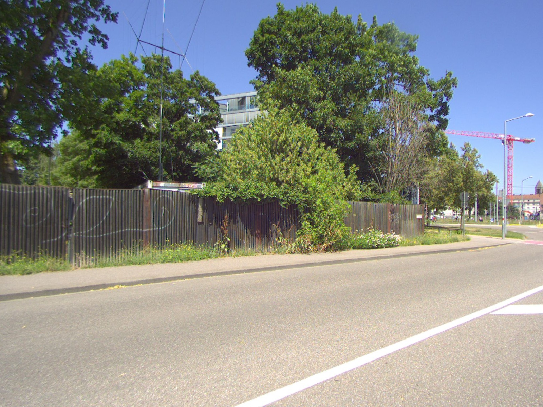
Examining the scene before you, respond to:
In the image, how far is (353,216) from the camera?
1542 centimetres

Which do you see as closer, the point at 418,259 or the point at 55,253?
the point at 55,253

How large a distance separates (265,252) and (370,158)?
433 inches

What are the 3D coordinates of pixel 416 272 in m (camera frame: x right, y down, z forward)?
(3.71, 1.71, 8.59)

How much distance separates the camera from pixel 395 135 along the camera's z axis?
19.8 m

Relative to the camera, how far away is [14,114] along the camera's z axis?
13.8 m

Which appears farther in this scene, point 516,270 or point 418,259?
point 418,259

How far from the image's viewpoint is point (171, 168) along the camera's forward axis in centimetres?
2796

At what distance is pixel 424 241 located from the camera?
1734cm

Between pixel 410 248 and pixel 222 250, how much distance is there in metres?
7.84

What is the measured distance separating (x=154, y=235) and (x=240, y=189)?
3182mm

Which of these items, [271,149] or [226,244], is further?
[271,149]

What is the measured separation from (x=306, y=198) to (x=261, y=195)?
2504 millimetres

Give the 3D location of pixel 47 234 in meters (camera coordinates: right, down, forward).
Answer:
(-5.59, 0.75, 8.29)

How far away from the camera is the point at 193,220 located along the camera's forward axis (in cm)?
1061

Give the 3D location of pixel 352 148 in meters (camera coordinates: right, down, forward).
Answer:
(5.35, -3.52, 22.29)

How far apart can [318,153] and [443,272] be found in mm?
10960

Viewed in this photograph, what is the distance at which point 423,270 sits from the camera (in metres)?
8.98

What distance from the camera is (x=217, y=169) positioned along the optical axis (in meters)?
25.4

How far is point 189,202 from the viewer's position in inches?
415

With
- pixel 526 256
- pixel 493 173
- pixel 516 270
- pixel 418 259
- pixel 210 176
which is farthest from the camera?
pixel 493 173

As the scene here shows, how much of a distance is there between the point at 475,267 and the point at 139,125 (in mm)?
26649

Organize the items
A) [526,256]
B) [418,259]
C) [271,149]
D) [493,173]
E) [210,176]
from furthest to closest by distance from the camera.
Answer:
[493,173] → [210,176] → [271,149] → [526,256] → [418,259]
